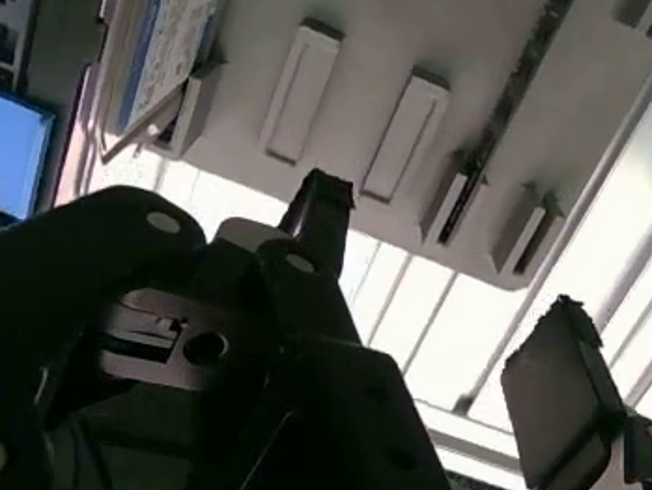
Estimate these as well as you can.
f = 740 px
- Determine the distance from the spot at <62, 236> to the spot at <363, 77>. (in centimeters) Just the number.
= 23.0
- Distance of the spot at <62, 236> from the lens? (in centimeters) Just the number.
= 9.4
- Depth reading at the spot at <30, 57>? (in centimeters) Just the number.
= 16.8
